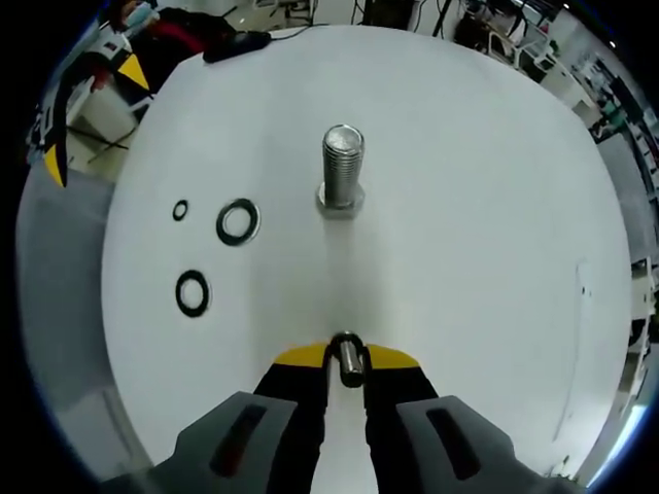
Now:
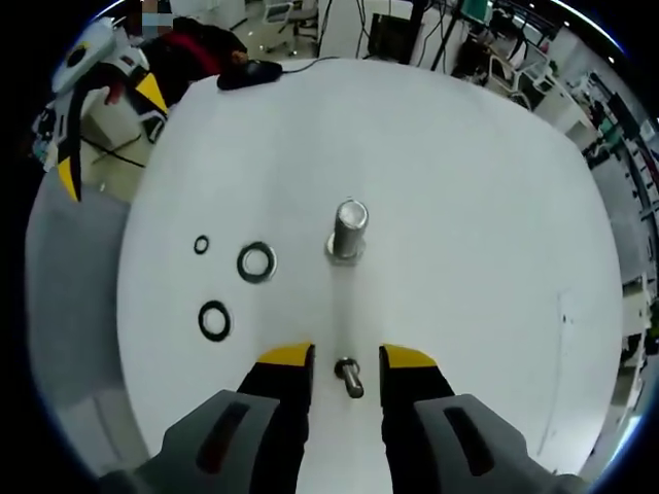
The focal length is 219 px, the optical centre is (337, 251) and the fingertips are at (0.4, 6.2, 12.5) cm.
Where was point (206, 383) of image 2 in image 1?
[187, 367]
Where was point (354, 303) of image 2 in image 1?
[354, 263]
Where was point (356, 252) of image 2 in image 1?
[353, 201]
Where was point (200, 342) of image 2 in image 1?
[178, 320]
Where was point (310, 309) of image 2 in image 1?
[300, 272]
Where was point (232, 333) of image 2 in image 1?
[211, 307]
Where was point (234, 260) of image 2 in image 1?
[213, 222]
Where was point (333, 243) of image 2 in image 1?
[324, 192]
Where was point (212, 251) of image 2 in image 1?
[191, 216]
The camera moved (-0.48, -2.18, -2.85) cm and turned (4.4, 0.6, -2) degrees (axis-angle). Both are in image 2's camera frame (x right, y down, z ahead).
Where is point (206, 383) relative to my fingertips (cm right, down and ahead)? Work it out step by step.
Match in image 1: (187, 367)
Lens distortion: too large to triangulate
Estimated depth ≈ 14.1 cm
Right of the camera ≈ -11.5 cm
Down from the camera ≈ 11.7 cm
From the fingertips = (right, down, depth) - fingertips = (-11.5, 11.7, 14.1) - (0.4, 6.2, 12.5) = (-11.9, 5.5, 1.6) cm
Would the fingertips close on that exact spot? no
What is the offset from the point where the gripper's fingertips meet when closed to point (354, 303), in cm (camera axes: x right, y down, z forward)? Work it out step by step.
Match in image 1: (354, 263)
Lens distortion: small
With the camera's turn undone = (354, 263) rotated by (-4.4, -0.6, 2) degrees = (351, 281)
Parallax in y = 281 - 303 = -22 px
Pixels from centre = 281 - 251 = 30 px
Depth = (focal length × move down - pixels from centre × move ahead) / parallax = (219 × (-2.18) - 30 × (-2.85)) / (-22) = (-477.42 - (-85.5)) / (-22) = -391.92 / (-22) = 17.8 cm
Right of the camera = (x - centre x) × depth / focal length = (354 - 337) × 17.8 / 219 = 1.4 cm
Down from the camera = (y - centre y) × depth / focal length = (303 - 251) × 17.8 / 219 = 4.2 cm
From the fingertips = (right, down, depth) - fingertips = (1.4, 4.2, 17.8) - (0.4, 6.2, 12.5) = (1.0, -2.0, 5.3) cm
Would the fingertips close on that exact spot? no
